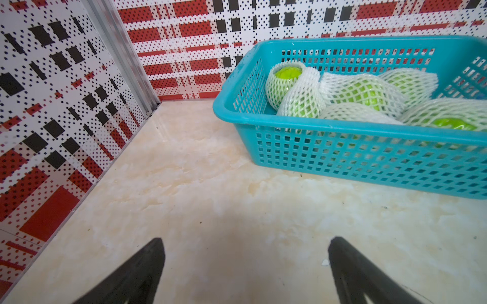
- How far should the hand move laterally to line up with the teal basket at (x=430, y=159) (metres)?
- Estimate: 0.172m to the right.
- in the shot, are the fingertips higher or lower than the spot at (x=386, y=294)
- The fingertips are higher in the shot.
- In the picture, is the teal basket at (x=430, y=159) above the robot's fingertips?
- Yes.
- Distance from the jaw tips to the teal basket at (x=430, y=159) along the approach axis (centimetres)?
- Around 7.6cm forward.
